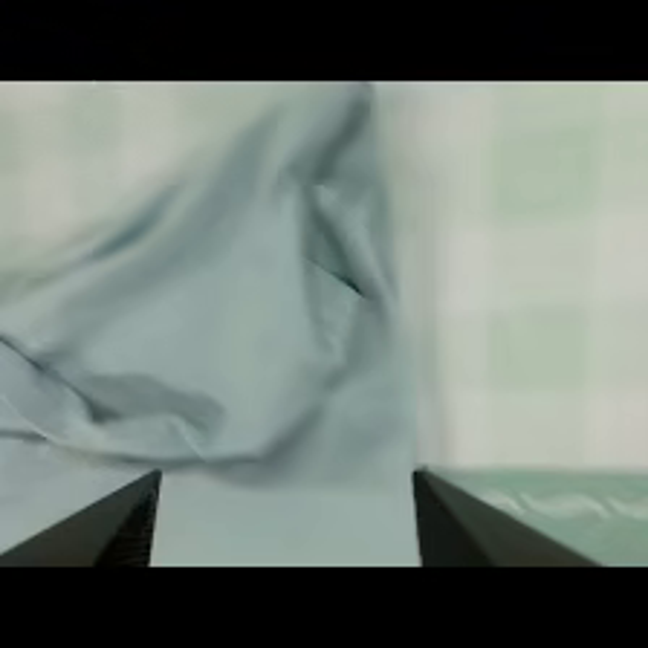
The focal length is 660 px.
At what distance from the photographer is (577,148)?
0.278 meters

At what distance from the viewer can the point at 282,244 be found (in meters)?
0.349

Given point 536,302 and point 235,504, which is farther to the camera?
point 235,504

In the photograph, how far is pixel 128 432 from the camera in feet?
1.409

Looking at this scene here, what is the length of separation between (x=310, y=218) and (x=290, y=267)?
27 mm

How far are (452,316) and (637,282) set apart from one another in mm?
79

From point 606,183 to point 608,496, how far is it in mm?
139

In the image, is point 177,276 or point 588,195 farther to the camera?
point 177,276

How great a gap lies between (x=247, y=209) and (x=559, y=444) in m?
0.197

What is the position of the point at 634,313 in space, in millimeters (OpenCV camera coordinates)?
(149, -19, 280)

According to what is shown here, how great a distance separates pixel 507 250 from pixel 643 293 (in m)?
0.058

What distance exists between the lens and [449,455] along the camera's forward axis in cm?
33.8

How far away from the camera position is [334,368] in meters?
0.351

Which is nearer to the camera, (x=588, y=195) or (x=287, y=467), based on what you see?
(x=588, y=195)

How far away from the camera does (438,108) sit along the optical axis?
0.985ft

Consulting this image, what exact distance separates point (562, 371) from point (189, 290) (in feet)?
0.674

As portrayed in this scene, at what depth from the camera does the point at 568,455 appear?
1.010ft

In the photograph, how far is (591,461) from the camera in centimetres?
30.3

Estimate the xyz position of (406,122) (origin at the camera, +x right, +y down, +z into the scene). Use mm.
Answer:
(58, -110, 308)

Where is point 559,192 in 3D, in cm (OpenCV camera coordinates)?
(11.9, -7.2, 28.4)

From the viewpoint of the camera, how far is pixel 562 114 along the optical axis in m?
0.278
